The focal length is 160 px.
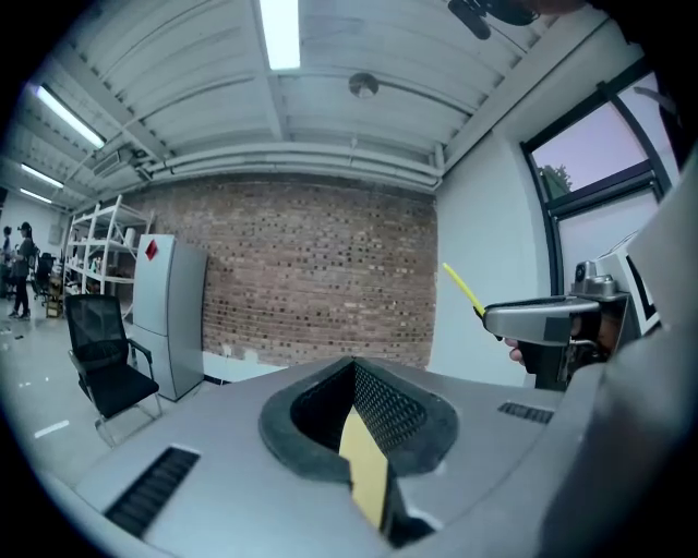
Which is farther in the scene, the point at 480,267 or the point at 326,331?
the point at 326,331

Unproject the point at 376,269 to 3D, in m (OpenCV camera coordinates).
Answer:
(0.265, -0.071, 1.674)

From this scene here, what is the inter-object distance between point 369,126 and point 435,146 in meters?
0.737

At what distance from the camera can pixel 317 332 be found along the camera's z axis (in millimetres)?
1552

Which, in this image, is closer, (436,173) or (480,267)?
(480,267)

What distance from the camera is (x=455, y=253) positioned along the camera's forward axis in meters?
1.480

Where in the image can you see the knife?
(462, 288)

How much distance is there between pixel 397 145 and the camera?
4.885 ft

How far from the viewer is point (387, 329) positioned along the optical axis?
5.377 ft

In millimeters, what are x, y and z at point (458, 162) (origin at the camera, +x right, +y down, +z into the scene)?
(1152, -1223, 1365)

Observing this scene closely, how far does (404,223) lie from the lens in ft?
5.738

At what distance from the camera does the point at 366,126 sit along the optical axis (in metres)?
1.293

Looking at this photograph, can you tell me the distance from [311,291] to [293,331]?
438mm

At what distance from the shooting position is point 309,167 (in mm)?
1495

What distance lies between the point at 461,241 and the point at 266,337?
6.975 feet

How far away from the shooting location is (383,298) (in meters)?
1.659

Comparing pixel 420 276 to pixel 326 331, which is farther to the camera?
pixel 420 276

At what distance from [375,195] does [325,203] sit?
1.875 ft
